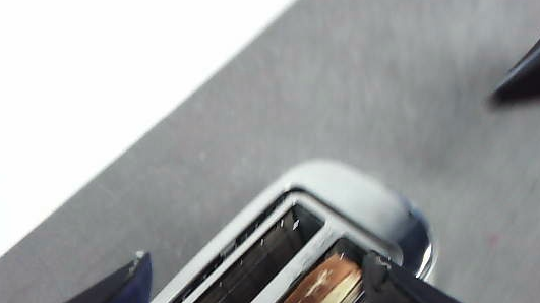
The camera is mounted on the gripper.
**Which way and how far, horizontally and vertically, to line the fingers up with the bread, in centimetres?**
4.1 centimeters right, then 10.5 centimeters down

**How far am I from the toaster, measured at the fingertips, in centimetres?**
26.4 centimeters

**What distance is the bread from the camera at, in centimetres?**
29.5 centimeters

